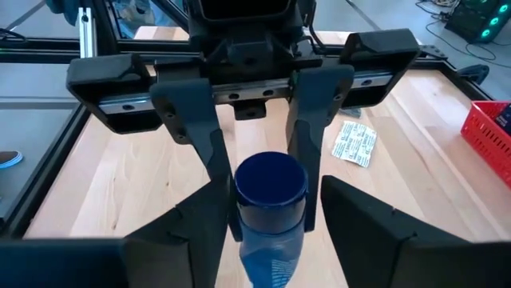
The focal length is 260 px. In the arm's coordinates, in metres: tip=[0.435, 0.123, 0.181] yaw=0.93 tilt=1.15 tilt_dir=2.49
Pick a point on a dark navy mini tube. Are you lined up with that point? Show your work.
Dark navy mini tube: at (270, 176)
Where the gripper would land if lowered vertically: (279, 186)
Offset right in the image ≈ -0.005 m
Offset up in the image ≈ -0.004 m
Image right, in the arm's axes = (cos(yaw), sin(yaw)) = (cos(0.93), sin(0.93)) = (0.598, 0.802)
Image up, in the arm's axes = (-sin(yaw), cos(yaw)) = (-0.802, 0.598)
Move = offset right * image right + offset up * image up = -0.005 * (0.598, 0.802) + (-0.004) * (-0.802, 0.598) = (0.000, -0.006) m
Goal = tip + move = (0.435, 0.123) + (0.000, -0.006) = (0.435, 0.117) m
Distance to move = sqrt(0.000^2 + (-0.006)^2) = 0.006 m
Lined up (within 0.02 m)? 0.006 < 0.02, so yes
